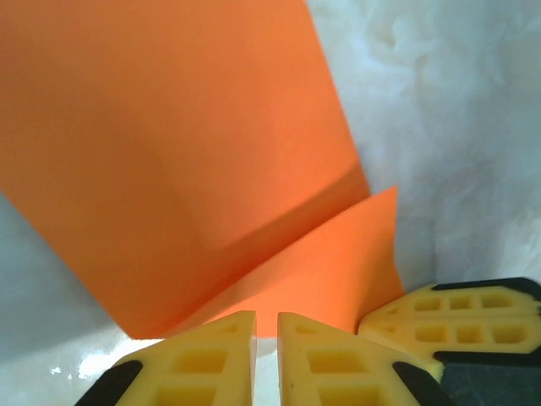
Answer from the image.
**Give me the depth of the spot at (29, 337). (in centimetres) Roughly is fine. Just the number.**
9

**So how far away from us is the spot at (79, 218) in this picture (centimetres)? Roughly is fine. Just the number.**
9

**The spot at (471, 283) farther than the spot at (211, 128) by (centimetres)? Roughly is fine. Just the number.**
4

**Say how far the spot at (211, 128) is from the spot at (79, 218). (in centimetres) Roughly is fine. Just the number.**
4

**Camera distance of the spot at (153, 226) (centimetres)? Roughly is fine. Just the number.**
10

